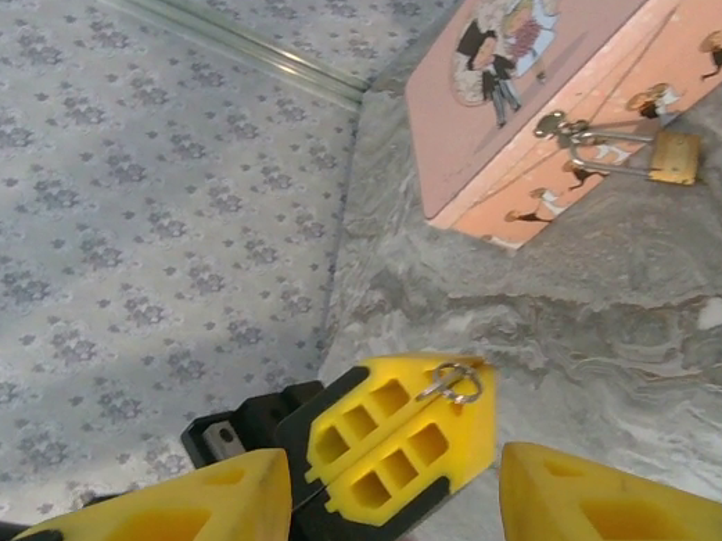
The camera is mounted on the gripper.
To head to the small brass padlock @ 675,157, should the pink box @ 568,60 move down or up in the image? Down.
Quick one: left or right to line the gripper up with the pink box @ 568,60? Right.
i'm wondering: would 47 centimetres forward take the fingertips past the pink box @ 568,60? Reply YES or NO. YES.
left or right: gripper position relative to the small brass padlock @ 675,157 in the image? Left.
